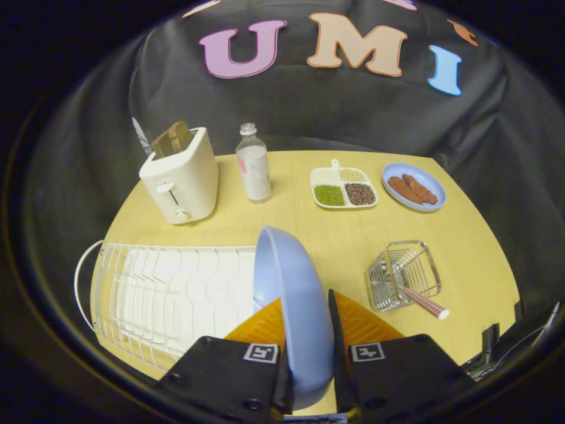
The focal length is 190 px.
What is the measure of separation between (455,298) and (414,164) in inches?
22.47

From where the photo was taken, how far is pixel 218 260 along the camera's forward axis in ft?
1.078

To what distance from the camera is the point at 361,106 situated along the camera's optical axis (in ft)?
1.892

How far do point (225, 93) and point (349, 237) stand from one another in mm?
698

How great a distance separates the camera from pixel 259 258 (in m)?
0.216

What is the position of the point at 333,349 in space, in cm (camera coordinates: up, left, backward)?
(-7.3, -2.0, -6.5)

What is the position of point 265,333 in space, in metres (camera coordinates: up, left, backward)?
(-0.072, 0.012, -0.082)

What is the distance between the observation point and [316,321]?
0.074 metres

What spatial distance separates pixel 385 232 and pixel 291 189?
10.15 inches

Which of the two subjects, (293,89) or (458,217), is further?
(293,89)

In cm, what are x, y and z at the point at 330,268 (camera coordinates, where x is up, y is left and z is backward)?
(-11.3, -8.1, -31.5)

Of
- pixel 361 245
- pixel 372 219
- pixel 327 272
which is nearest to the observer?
pixel 327 272

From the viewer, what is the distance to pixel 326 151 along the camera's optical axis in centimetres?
65.0

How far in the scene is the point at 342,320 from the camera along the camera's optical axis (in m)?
0.088

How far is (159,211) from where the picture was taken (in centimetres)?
44.6

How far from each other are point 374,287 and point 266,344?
24.7cm

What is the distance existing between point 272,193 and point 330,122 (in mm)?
435

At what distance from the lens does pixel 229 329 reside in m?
0.232

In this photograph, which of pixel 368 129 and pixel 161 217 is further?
pixel 368 129

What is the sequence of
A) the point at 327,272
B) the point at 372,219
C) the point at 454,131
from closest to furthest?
the point at 327,272 → the point at 372,219 → the point at 454,131

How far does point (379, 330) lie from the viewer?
7.1cm

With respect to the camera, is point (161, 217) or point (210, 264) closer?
point (210, 264)

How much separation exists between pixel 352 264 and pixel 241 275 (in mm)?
197
